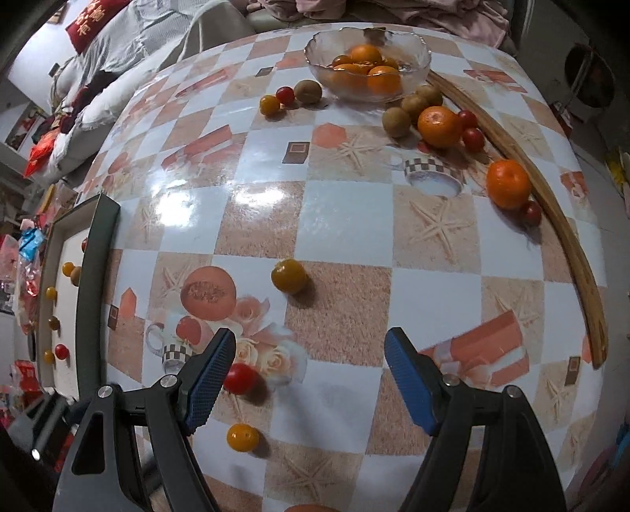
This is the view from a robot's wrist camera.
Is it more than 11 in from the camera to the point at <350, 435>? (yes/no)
No.
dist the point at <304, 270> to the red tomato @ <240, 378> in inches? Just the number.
3.1
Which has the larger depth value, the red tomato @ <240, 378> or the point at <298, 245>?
point at <298, 245>
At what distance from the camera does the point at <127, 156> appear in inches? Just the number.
10.2
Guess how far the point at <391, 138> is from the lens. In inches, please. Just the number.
6.9
